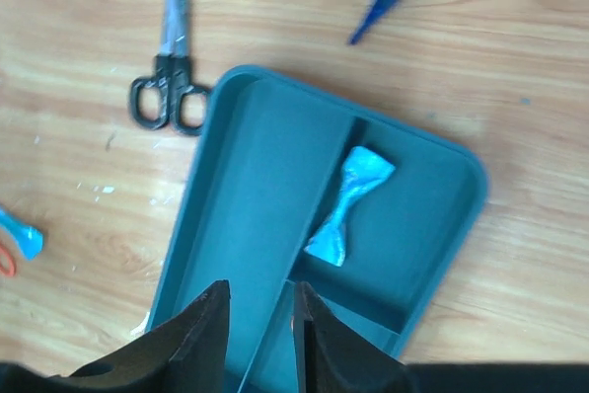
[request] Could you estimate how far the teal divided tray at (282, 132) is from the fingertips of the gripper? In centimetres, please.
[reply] ~13.7 cm
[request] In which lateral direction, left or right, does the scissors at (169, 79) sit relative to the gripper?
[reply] left
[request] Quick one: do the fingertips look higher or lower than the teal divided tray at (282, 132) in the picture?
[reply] lower
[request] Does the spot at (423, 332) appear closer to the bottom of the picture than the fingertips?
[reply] yes
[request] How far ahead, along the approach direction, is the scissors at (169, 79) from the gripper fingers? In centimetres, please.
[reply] ~16.6 cm
